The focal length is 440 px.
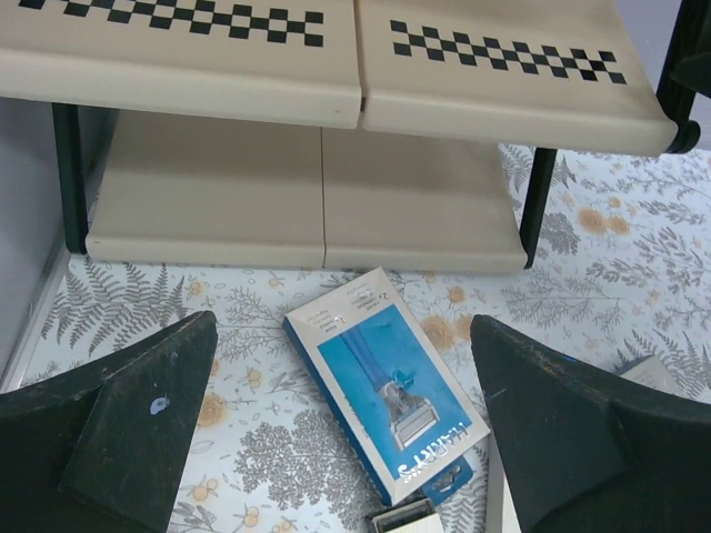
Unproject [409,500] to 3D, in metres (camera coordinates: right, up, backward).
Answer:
(0.053, -0.195, -0.367)

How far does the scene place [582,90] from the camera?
315 mm

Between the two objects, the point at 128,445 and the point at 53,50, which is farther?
the point at 53,50

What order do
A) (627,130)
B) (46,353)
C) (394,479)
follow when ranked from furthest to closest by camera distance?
(46,353) → (394,479) → (627,130)

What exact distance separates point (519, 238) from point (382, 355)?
0.221 m

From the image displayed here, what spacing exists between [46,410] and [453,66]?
310 mm

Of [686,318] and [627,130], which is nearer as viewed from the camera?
[627,130]

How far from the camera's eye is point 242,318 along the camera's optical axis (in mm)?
432

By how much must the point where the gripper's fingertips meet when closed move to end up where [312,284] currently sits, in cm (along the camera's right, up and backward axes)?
(-3.5, 0.3, -31.2)

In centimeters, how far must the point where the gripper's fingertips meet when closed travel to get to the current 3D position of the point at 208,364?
4.7

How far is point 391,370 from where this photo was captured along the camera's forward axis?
1.325ft

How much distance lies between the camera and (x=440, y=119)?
0.950ft

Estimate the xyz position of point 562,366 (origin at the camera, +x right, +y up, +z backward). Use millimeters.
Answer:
(48, -21, -95)

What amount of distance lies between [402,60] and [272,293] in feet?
0.834

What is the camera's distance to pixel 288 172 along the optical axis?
48.8 centimetres

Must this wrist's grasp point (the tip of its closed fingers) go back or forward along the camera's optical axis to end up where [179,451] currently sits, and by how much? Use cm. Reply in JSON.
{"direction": "back", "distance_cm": 3.1}

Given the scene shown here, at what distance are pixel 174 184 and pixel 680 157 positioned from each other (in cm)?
72.9

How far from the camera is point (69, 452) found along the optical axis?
7.2 centimetres

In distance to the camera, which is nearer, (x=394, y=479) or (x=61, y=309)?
(x=394, y=479)

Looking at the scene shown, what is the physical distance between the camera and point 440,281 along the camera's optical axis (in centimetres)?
49.1

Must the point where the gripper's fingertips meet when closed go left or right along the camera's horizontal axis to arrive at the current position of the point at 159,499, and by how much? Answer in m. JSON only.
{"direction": "left", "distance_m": 0.045}

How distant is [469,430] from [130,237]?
0.367 metres

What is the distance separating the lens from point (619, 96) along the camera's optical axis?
1.048ft

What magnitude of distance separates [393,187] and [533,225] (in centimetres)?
16.2

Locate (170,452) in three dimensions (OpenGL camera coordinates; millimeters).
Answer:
(-46, -47, -112)

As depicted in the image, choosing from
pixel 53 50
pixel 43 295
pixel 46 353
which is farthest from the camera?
pixel 43 295

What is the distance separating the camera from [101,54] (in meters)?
0.250
